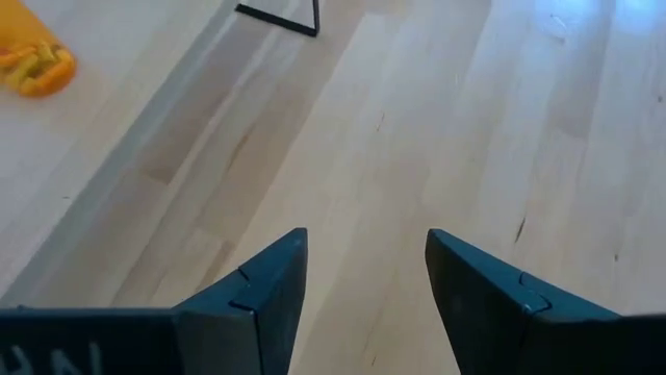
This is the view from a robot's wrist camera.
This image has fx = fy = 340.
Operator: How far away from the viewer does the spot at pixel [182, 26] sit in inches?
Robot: 8.6 inches.
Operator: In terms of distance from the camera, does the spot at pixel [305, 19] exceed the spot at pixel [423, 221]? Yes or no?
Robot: Yes.
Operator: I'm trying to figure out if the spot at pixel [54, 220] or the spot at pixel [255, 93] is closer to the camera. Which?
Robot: The spot at pixel [54, 220].
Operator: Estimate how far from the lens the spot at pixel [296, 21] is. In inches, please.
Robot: 16.2 inches.
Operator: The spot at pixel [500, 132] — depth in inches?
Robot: 14.1 inches.
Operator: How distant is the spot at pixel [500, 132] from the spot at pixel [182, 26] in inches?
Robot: 12.3 inches.
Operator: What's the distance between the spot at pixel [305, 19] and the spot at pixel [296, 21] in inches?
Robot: 0.5 inches.
